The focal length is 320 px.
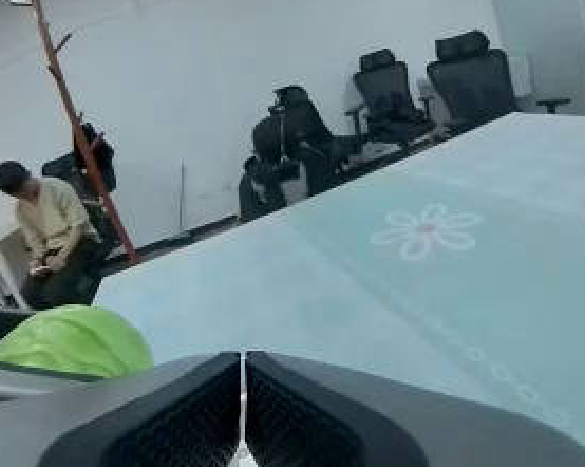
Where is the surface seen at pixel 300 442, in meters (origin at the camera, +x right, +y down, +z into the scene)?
(0.003, 0.055, 0.079)

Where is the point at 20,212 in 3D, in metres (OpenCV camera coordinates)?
(-1.609, -0.082, 1.505)

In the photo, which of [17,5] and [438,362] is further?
[17,5]

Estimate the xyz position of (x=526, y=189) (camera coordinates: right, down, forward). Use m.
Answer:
(0.368, -0.059, 0.450)

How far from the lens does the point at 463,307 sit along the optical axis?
304 millimetres

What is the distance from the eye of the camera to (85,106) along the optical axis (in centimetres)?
207.8

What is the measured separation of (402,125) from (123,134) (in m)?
2.22

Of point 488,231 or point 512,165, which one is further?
point 512,165

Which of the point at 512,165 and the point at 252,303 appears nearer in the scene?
the point at 252,303

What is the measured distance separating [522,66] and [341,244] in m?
3.66

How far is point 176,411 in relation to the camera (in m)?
0.07

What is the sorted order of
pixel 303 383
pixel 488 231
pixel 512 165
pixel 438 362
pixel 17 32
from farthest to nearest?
pixel 17 32 → pixel 512 165 → pixel 488 231 → pixel 438 362 → pixel 303 383

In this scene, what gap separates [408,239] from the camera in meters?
0.44

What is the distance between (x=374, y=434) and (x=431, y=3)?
3.71 meters

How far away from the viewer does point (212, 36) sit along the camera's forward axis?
220.5 cm

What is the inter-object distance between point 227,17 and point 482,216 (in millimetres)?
2570

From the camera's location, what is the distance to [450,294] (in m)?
0.33

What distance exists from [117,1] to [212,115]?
1.23 meters

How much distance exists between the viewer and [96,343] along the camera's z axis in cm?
11.7

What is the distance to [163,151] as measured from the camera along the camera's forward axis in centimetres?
239.6

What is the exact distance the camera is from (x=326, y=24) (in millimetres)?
2433

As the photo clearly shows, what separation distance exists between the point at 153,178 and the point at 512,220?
8.344ft

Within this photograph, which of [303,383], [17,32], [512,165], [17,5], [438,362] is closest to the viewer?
[303,383]
